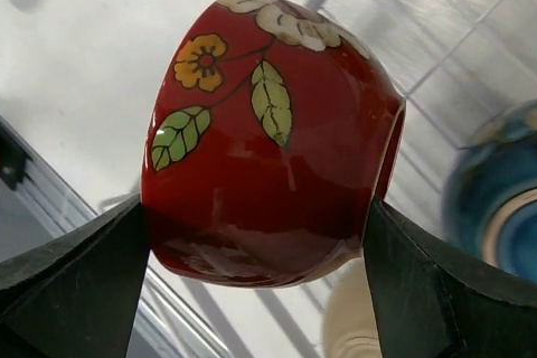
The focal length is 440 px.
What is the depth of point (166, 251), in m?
0.14
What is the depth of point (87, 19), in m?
0.50
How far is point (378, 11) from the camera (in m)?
0.31
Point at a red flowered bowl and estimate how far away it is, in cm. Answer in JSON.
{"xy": [276, 122], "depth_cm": 12.3}
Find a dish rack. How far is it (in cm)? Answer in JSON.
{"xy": [488, 13], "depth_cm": 27.3}
